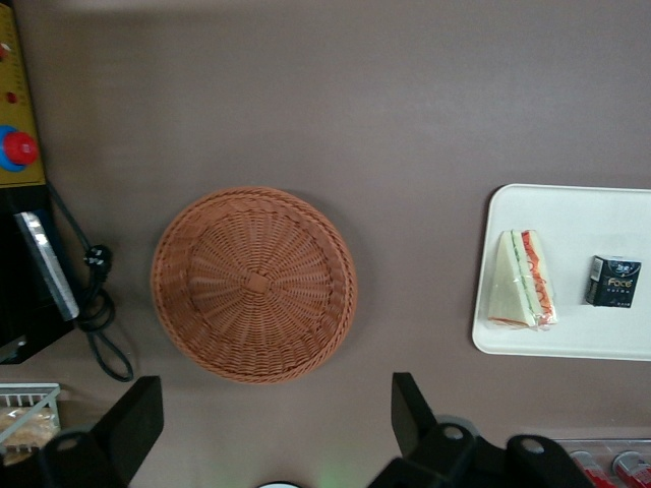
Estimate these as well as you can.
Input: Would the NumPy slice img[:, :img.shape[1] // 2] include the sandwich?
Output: no
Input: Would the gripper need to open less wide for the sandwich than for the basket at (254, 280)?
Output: yes
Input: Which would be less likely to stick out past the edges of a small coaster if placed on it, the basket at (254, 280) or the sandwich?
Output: the sandwich
